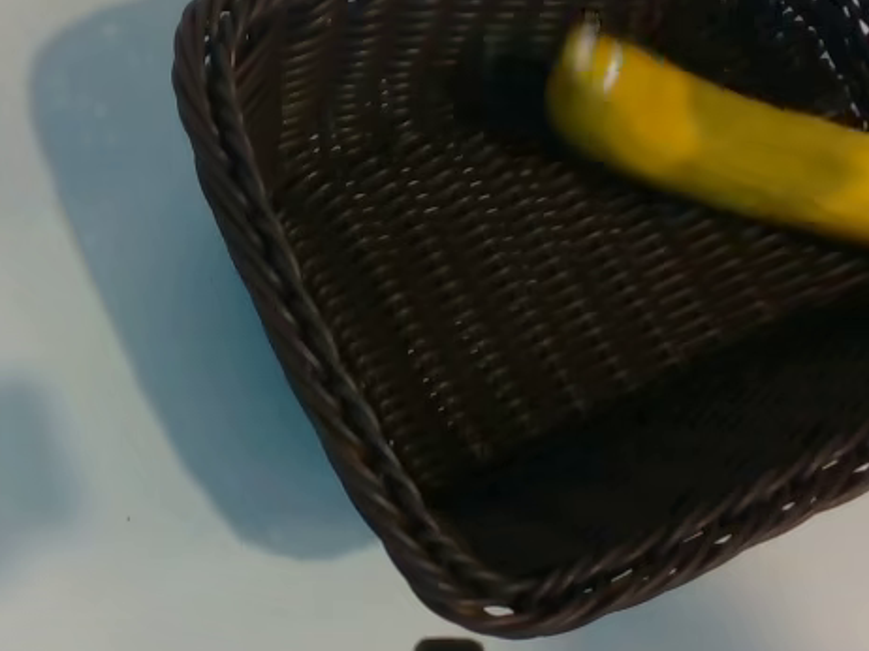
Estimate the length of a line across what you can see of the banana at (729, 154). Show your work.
Actual size ≈ 4.1 cm
Endpoints: (711, 205), (750, 100)
Apparent size = sqrt((750 - 711)^2 + (205 - 100)^2) = 112 px
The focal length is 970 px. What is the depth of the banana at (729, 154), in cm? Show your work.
Depth = focal length * actual size / apparent size = 970 * 4.1 / 112 = 35.5 cm
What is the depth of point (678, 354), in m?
0.37
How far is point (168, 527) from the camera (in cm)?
33.0
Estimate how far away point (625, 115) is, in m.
0.36
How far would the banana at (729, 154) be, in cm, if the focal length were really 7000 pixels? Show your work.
Depth = focal length * actual size / apparent size = 7000 * 4.1 / 112 = 256.2 cm
